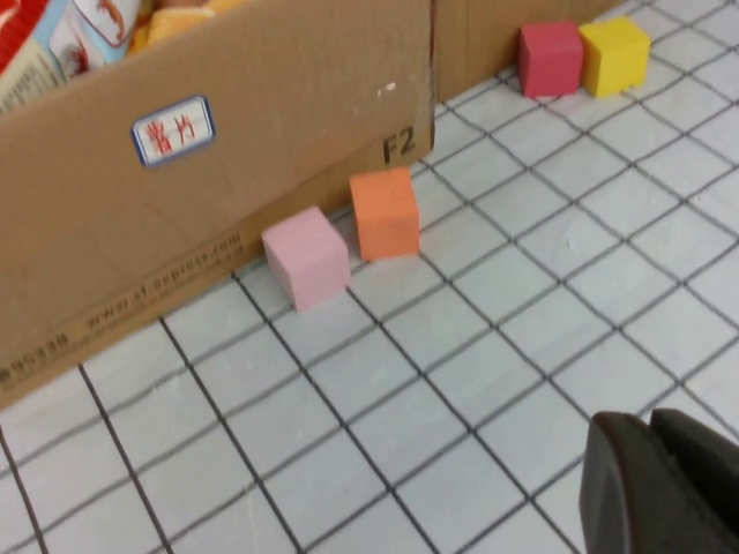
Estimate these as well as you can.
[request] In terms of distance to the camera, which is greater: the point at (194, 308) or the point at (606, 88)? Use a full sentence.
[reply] Of the point at (194, 308) and the point at (606, 88), the one farther from the camera is the point at (606, 88).
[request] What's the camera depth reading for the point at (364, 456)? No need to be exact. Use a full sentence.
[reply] The point at (364, 456) sits 34 cm from the camera.
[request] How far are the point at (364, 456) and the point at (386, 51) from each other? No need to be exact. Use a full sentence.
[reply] As the crow flies, the point at (364, 456) to the point at (386, 51) is 21 cm.
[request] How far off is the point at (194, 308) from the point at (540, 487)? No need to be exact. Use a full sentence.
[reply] The segment joining the point at (540, 487) and the point at (194, 308) has a length of 21 cm.
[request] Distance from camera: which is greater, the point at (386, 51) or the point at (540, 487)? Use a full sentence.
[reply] Measured from the camera, the farther of the point at (386, 51) and the point at (540, 487) is the point at (386, 51).
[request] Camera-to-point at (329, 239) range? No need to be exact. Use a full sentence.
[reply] Seen from the camera, the point at (329, 239) lies at a depth of 38 cm.
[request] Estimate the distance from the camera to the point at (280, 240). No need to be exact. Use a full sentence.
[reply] Looking through the camera, the point at (280, 240) is about 38 cm away.
